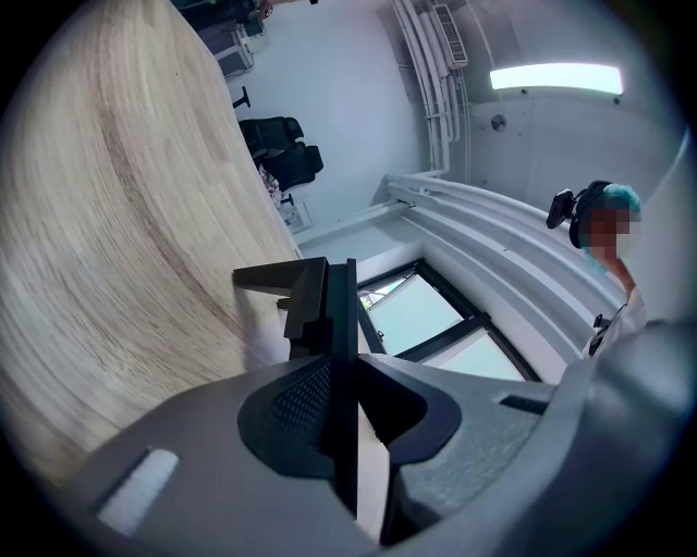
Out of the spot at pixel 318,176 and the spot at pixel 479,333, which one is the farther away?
The spot at pixel 318,176.
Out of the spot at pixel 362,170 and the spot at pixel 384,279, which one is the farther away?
The spot at pixel 362,170.
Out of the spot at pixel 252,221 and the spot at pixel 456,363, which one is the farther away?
The spot at pixel 456,363.
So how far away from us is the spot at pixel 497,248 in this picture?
1046 mm.
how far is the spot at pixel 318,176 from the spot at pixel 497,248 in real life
2173 mm.
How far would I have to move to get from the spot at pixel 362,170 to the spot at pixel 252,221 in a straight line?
2384 mm.
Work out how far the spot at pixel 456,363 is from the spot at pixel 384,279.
1046 mm.
